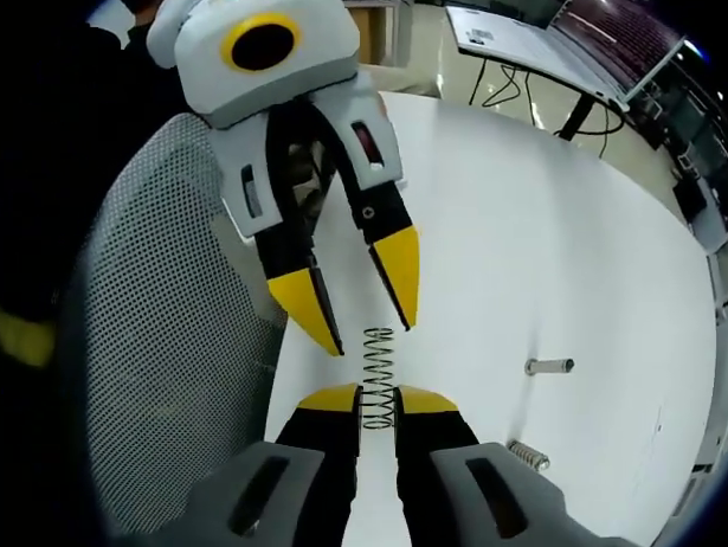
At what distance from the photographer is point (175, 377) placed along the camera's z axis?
14.2cm

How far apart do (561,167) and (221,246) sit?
1.478 feet

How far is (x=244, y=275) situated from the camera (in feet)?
0.666

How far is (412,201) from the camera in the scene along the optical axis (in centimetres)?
25.5

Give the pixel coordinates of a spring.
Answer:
(379, 365)

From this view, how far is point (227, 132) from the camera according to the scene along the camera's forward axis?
9.5 cm

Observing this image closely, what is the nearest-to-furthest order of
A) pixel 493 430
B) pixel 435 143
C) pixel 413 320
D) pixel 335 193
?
pixel 413 320, pixel 493 430, pixel 335 193, pixel 435 143

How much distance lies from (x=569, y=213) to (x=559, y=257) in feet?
0.266

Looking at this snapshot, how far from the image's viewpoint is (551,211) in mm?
244

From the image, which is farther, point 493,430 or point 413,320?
point 493,430

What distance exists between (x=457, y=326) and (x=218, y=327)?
207 millimetres

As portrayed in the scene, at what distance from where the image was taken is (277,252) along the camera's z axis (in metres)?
0.110

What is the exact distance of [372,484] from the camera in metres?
0.163

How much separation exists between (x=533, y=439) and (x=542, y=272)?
17.5cm

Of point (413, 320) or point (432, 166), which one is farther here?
point (432, 166)

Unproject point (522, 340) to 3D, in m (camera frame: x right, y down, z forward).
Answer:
(0.150, 0.063, 0.198)

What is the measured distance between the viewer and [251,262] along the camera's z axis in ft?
0.682

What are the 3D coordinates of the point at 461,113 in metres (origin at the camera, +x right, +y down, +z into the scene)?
(0.149, -0.252, 0.312)
